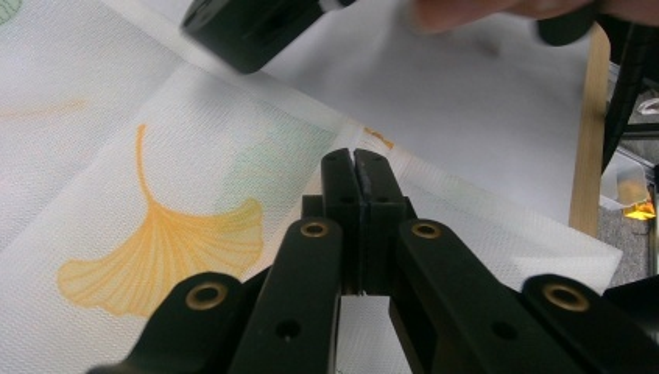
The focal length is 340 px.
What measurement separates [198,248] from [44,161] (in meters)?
0.054

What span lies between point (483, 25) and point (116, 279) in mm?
203

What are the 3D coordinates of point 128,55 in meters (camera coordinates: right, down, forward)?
(-0.073, -0.048, 0.122)

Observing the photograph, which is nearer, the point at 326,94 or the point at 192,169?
the point at 192,169

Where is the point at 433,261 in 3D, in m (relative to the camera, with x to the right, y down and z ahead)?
(0.016, 0.011, 0.052)

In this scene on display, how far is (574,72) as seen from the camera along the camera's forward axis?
7.27 inches

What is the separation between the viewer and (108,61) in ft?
0.389

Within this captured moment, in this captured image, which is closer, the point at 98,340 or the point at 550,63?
the point at 98,340

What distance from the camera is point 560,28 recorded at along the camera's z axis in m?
0.140

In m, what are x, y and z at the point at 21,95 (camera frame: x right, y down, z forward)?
(-0.098, -0.029, 0.107)

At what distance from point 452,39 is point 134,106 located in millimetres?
149

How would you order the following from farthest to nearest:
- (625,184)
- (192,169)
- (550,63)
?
(625,184), (550,63), (192,169)

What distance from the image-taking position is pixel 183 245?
100mm

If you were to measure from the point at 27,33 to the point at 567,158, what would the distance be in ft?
0.731

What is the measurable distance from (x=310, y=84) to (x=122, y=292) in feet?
0.320

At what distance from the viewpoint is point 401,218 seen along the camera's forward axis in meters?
0.065

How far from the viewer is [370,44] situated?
0.513 ft

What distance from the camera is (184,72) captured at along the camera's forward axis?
125 mm

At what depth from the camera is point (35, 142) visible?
0.338ft

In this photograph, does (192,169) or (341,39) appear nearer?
(192,169)

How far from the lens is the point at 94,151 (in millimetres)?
106

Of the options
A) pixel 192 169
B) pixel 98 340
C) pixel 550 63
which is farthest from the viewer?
pixel 550 63
